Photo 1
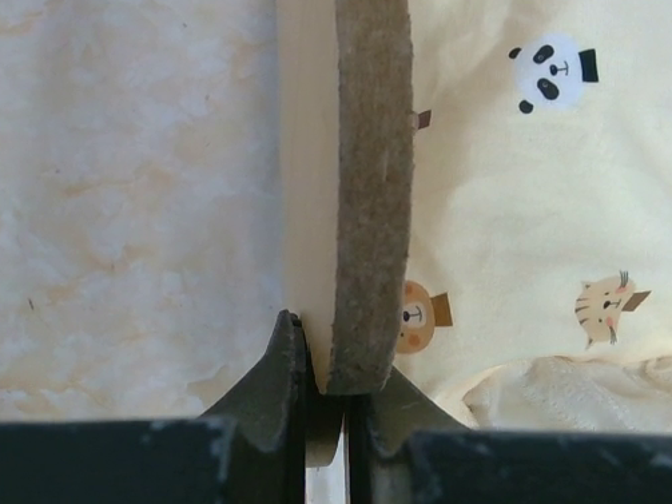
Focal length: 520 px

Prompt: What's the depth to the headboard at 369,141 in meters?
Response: about 0.069 m

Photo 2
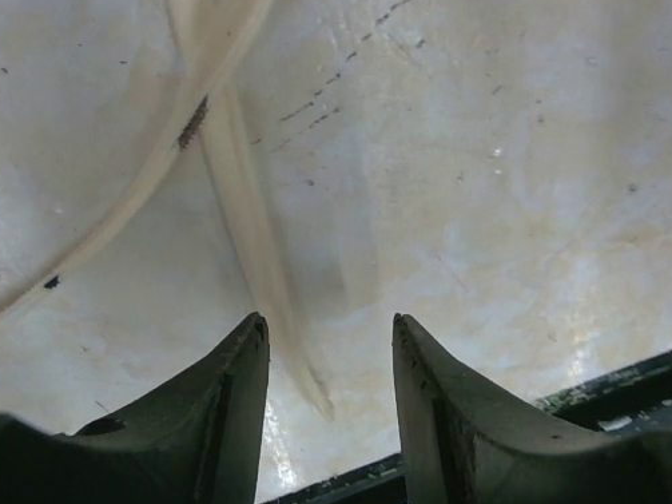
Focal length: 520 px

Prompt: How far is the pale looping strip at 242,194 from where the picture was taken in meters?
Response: about 0.145 m

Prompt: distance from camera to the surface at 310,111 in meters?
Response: about 0.142 m

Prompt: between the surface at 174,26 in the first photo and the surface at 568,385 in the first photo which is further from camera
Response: the surface at 174,26 in the first photo

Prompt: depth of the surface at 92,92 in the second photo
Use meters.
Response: about 0.124 m

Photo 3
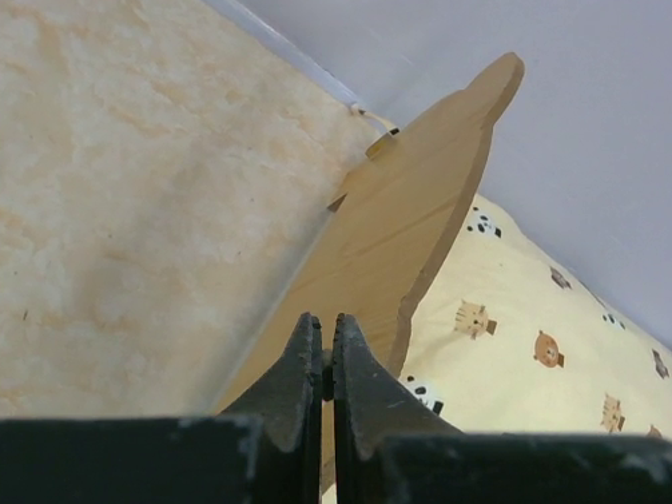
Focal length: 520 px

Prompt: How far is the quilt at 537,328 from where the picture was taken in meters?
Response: about 0.408 m

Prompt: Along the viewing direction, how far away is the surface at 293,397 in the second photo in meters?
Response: about 0.179 m

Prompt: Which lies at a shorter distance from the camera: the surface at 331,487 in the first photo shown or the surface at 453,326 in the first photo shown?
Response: the surface at 453,326 in the first photo shown

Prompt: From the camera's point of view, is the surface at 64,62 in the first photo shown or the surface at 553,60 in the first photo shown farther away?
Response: the surface at 64,62 in the first photo shown

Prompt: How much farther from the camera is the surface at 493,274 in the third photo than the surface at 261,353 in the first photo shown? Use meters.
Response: 0.066 m

